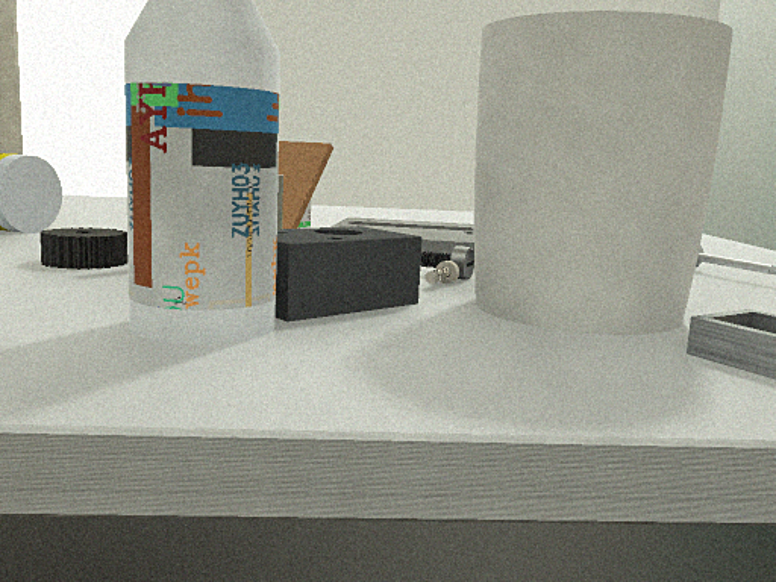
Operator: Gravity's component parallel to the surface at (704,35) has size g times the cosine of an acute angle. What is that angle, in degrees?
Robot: 0
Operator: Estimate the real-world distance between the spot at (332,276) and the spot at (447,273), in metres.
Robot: 0.13
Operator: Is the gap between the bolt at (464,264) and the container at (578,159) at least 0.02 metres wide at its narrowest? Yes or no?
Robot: yes
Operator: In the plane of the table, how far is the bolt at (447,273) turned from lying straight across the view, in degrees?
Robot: 63
